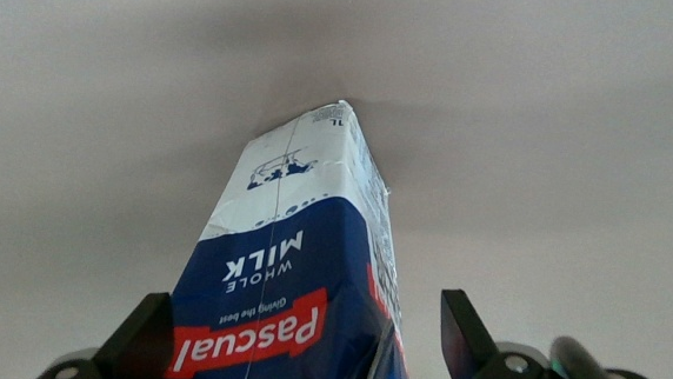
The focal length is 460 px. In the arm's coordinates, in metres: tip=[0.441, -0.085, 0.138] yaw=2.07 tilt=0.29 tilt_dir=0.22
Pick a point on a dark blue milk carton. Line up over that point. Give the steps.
Dark blue milk carton: pixel (285, 304)
Going straight down, the gripper lands at: (335, 142)
Gap right in the picture: about -0.004 m
Gap up in the picture: about 0.015 m (measured in the arm's xy plane; from this camera angle, the point appears below the landing spot)
Picture right, in the arm's axes = (cos(yaw), sin(yaw)) = (cos(2.07), sin(2.07)) = (-0.479, 0.878)
Picture up, in the arm's axes = (-sin(yaw), cos(yaw)) = (-0.878, -0.479)
Move = gap right * picture right + gap up * picture up = -0.004 * (-0.479, 0.878) + 0.015 * (-0.878, -0.479) = (-0.011, -0.011) m
Goal = tip + move = (0.441, -0.085) + (-0.011, -0.011) = (0.430, -0.096) m
Length of the move = sqrt((-0.011)^2 + (-0.011)^2) = 0.016 m
Lined up to begin with (within 0.02 m)? 0.016 < 0.02, so yes
